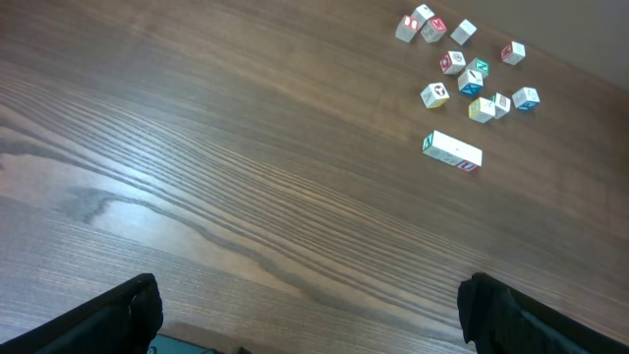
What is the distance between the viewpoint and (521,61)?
67.5 centimetres

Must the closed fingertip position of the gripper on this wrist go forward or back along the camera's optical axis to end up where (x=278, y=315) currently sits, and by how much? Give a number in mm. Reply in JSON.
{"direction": "forward", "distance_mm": 285}

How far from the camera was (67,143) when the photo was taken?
38.9 centimetres

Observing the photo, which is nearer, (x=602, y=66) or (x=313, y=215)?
(x=313, y=215)

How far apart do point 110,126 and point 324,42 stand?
0.355 m

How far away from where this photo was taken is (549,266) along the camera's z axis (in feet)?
1.647

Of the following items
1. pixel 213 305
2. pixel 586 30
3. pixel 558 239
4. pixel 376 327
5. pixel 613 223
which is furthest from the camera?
pixel 586 30

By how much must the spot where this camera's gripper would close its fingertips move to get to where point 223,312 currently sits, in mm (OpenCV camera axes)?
(-106, 121, 271)

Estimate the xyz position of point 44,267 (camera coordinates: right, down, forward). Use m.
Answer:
(-0.292, 0.097, 0.339)

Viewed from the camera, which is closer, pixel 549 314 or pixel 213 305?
pixel 549 314

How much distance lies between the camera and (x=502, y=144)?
568 mm

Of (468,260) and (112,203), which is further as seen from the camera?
(468,260)

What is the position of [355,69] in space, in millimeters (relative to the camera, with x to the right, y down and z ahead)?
(67, -185, 545)

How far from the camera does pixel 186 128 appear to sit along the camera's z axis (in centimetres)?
43.3

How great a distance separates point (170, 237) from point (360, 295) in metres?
0.247

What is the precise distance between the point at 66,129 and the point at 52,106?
0.122 feet

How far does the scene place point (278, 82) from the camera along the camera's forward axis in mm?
498

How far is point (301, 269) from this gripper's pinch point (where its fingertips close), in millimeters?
321

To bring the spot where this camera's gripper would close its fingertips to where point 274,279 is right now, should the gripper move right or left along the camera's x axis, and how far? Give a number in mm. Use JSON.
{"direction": "left", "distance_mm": 50}

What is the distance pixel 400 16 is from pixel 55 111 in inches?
23.34

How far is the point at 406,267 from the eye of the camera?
44.0 cm

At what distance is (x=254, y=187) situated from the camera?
427 mm

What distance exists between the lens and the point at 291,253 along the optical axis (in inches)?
16.10

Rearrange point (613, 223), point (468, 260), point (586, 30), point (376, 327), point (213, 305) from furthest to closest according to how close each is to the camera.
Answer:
point (586, 30)
point (613, 223)
point (468, 260)
point (376, 327)
point (213, 305)

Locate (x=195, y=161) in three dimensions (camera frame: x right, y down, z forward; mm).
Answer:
(-160, -21, 420)

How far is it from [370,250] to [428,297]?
0.102 m

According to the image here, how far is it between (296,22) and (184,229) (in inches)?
15.46
